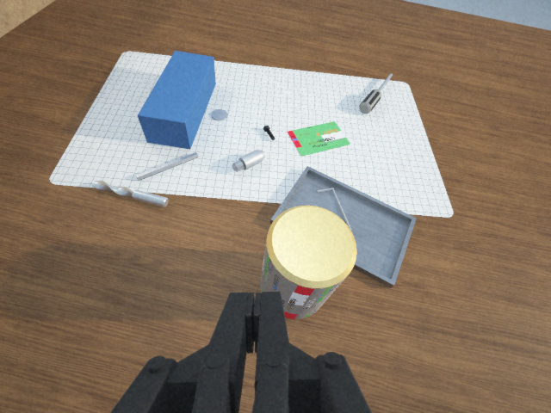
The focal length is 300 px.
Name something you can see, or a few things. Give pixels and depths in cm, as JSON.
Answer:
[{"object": "tray", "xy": [365, 219], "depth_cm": 38.2}, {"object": "can", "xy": [306, 258], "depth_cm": 22.8}, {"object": "hex key", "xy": [338, 203], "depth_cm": 38.8}, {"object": "plug", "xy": [249, 160], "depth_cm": 39.9}, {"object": "card", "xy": [318, 138], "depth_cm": 45.8}, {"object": "bolt", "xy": [269, 132], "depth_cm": 44.7}]

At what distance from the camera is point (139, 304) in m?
0.302

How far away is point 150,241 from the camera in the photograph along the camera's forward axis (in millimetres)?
340

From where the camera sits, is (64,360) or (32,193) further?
(32,193)

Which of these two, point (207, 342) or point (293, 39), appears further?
point (293, 39)

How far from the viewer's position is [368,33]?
66.2 centimetres

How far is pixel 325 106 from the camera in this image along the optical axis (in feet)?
1.657

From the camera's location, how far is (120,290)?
30.8 cm

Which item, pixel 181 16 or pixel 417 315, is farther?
pixel 181 16

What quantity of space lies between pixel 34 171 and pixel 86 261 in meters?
0.156

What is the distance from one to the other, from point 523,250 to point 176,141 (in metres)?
0.482

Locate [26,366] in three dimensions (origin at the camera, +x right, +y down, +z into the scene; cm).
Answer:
(-22.3, 14.3, 26.4)

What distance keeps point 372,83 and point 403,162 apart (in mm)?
194

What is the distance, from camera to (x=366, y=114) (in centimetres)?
50.3

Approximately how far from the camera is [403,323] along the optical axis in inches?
12.48

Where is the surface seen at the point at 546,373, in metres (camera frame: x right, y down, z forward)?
(0.278, 0.172, 0.303)

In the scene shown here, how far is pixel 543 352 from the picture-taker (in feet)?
1.033

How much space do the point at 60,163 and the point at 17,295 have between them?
0.573 ft
